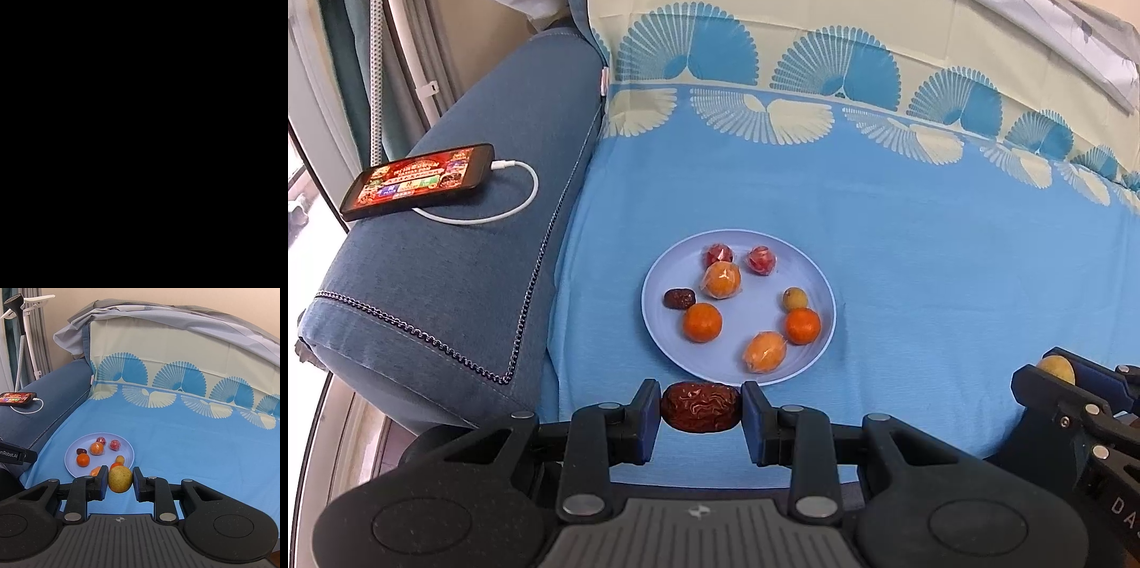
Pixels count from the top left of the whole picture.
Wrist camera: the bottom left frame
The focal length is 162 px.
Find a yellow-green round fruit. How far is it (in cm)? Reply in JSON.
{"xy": [120, 480], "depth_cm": 12.3}
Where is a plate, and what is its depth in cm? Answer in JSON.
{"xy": [72, 454], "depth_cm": 47.5}
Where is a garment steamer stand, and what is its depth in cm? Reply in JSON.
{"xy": [22, 330], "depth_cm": 65.1}
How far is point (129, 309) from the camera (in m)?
0.627
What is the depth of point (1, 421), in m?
0.375
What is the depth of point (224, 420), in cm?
60.2
